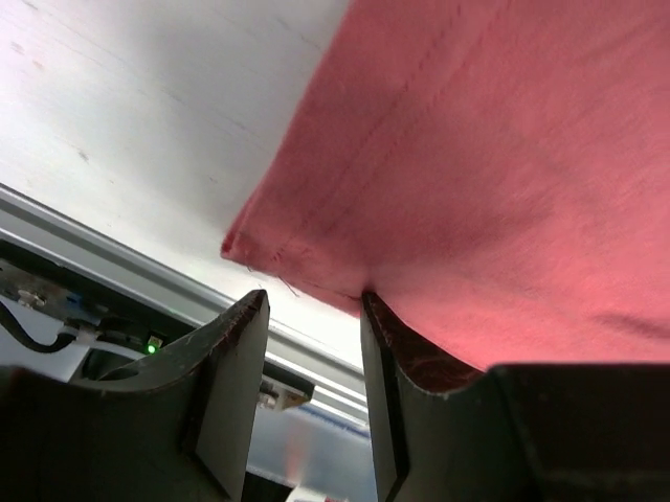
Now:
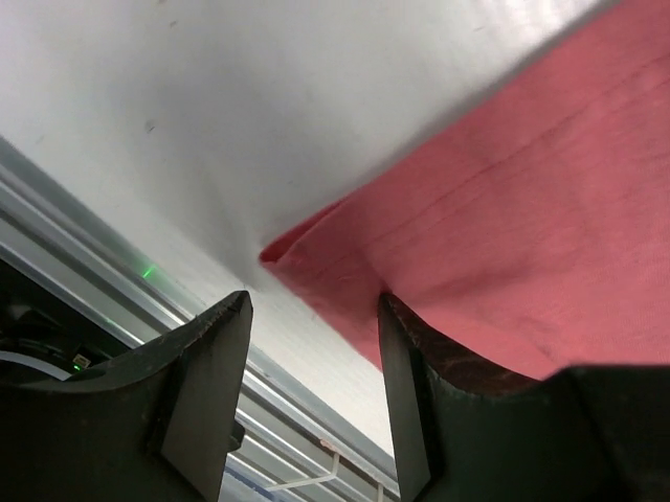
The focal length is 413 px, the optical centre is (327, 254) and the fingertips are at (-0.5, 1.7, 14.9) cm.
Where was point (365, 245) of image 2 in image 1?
[303, 223]
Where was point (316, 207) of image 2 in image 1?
[246, 194]
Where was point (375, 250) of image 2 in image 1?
[315, 226]
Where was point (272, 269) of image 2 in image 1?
[231, 259]
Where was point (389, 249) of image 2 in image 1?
[330, 222]
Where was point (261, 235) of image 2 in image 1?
[220, 225]
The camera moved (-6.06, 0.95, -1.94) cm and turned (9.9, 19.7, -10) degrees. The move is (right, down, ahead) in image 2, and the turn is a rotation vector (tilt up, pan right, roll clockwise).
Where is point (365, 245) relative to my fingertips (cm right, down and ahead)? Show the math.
In image 1: (303, 223)
Lens distortion: small
Without the rotation = (303, 223) rotated by (-9.9, -19.7, 10) degrees = (152, 278)
Shift in x = 152 - 365 = -213 px
Pixels from centre = 152 - 327 = -175 px
Depth = (focal length * move right - pixels from centre * move ahead) / shift = (413 * (-6.06) - (-175) * (-1.94)) / (-213) = (-2502.78 - 339.5) / (-213) = -2842.28 / (-213) = 13.3 cm
Right of the camera = (x - centre x) * depth / focal length = (365 - 327) * 13.3 / 413 = 1.2 cm
Down from the camera = (y - centre y) * depth / focal length = (245 - 254) * 13.3 / 413 = -0.3 cm
From the fingertips = (right, down, depth) - fingertips = (1.2, -0.3, 13.3) - (-0.5, 1.7, 14.9) = (1.7, -2.0, -1.6) cm
Is that point where the fingertips would close? no
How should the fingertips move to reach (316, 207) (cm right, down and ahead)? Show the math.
In image 1: (246, 194)
Lens distortion: small
Without the rotation = (246, 194) rotated by (-9.9, -19.7, 10) degrees = (91, 235)
Shift in x = 91 - 316 = -225 px
Pixels from centre = 91 - 327 = -236 px
Depth = (focal length * move right - pixels from centre * move ahead) / shift = (413 * (-6.06) - (-236) * (-1.94)) / (-225) = (-2502.78 - 457.84) / (-225) = -2960.62 / (-225) = 13.2 cm
Right of the camera = (x - centre x) * depth / focal length = (316 - 327) * 13.2 / 413 = -0.4 cm
Down from the camera = (y - centre y) * depth / focal length = (207 - 254) * 13.2 / 413 = -1.5 cm
From the fingertips = (right, down, depth) - fingertips = (-0.4, -1.5, 13.2) - (-0.5, 1.7, 14.9) = (0.1, -3.2, -1.7) cm
Is that point where the fingertips would close? no
